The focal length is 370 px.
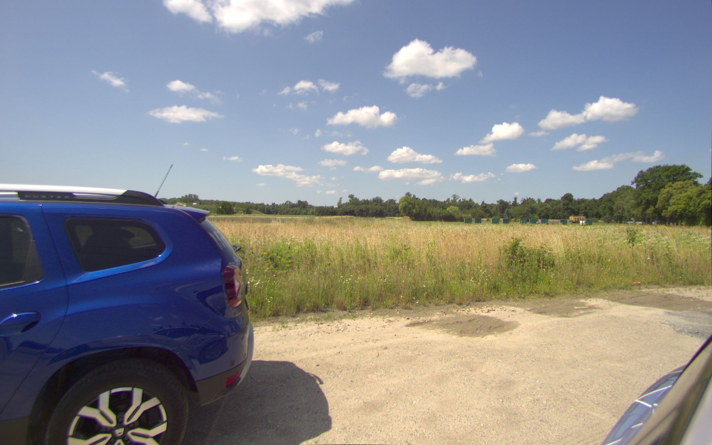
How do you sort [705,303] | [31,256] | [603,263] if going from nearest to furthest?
1. [31,256]
2. [705,303]
3. [603,263]

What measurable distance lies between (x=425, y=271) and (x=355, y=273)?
1.93 meters

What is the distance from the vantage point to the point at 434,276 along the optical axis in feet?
24.6

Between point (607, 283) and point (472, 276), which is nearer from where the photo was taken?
point (472, 276)

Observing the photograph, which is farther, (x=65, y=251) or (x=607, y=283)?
(x=607, y=283)

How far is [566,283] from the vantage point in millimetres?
8259

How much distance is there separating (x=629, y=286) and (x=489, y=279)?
11.3 feet

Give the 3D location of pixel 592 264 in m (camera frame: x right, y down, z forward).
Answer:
(6.08, 1.13, 9.26)

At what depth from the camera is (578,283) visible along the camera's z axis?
8446 mm

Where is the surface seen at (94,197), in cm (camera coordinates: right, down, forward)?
(-177, -14, 253)

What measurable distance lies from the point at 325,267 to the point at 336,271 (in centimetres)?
52

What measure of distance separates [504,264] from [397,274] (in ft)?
8.57

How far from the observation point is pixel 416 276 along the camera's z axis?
726cm

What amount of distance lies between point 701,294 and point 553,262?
109 inches

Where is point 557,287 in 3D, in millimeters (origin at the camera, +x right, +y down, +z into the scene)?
(4401, 1419, 7835)

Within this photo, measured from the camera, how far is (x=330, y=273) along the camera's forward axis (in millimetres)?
7223

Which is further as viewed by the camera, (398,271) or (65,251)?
(398,271)

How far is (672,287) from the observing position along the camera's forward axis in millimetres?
8341

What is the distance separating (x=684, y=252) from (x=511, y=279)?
6.27 m

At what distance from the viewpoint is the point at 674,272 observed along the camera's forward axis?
933 centimetres

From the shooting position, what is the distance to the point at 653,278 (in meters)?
8.55

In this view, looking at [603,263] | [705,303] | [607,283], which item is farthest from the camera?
[603,263]

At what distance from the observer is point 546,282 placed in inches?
312
